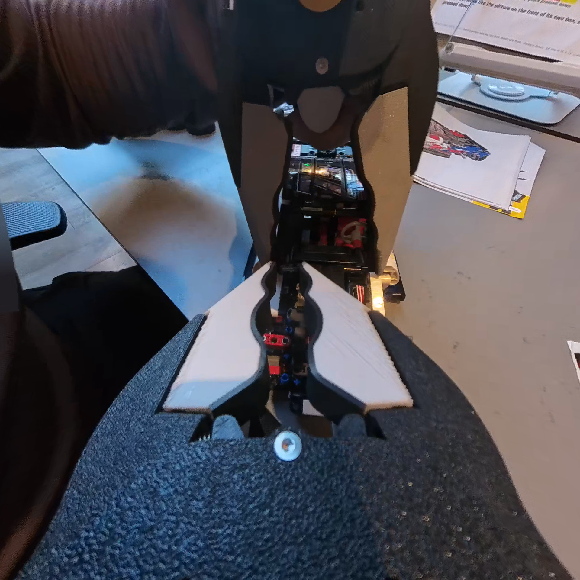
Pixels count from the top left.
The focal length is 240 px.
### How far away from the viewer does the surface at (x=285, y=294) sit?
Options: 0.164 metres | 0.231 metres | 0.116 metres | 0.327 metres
0.164 metres

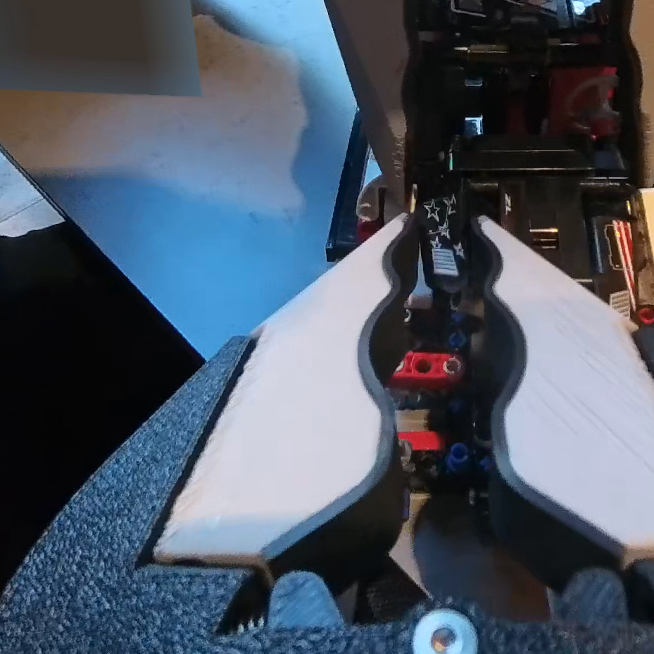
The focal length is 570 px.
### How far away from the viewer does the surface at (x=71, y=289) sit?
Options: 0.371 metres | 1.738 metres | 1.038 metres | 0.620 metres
0.371 metres

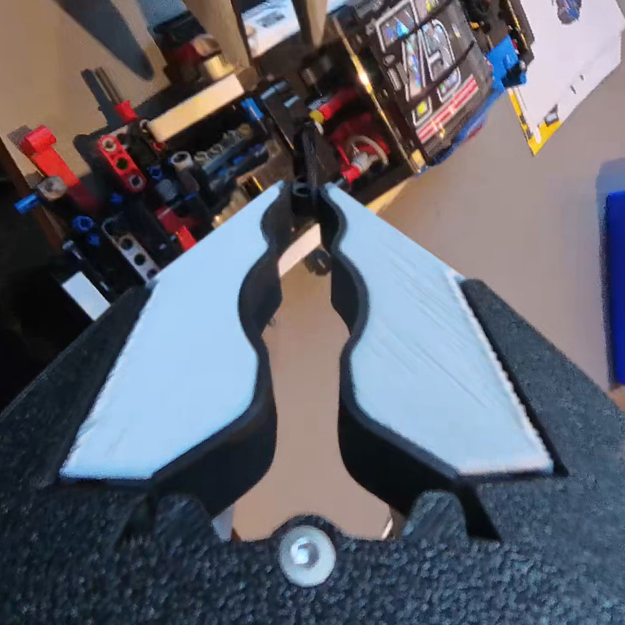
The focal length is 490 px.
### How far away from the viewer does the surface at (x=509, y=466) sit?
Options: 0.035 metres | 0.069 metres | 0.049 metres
0.069 metres

